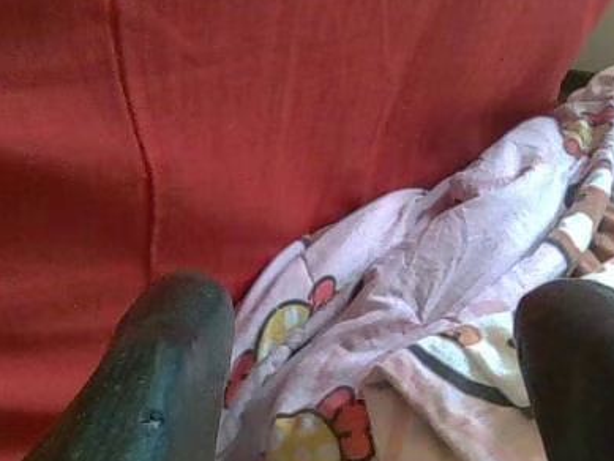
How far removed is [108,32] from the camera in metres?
0.242

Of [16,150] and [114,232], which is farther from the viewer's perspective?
[114,232]

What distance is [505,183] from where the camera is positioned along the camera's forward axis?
0.554 meters

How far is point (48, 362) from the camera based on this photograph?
0.335m

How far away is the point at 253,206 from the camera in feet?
1.411

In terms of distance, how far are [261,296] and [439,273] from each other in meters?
0.140

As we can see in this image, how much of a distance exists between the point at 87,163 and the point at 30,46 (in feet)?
0.223

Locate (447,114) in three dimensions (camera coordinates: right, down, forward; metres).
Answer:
(0.126, -0.104, 0.579)

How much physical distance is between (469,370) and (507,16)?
0.300 meters

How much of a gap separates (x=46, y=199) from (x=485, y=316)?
0.923 feet

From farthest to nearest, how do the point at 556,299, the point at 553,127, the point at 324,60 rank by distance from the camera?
1. the point at 553,127
2. the point at 324,60
3. the point at 556,299

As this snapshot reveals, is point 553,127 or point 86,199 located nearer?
point 86,199

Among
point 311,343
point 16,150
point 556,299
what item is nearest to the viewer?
point 556,299

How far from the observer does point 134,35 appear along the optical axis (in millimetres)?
253

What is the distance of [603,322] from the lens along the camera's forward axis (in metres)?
0.079

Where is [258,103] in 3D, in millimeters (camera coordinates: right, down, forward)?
(-26, -67, 348)

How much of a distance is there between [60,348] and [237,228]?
0.458 ft

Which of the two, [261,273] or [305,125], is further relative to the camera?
[261,273]

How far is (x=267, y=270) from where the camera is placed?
0.500 metres

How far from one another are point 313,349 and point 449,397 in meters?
0.120

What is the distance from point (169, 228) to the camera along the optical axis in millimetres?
365

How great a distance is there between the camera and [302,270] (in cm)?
50.1

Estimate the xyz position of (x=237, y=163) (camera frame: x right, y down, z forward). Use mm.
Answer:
(-40, -38, 375)
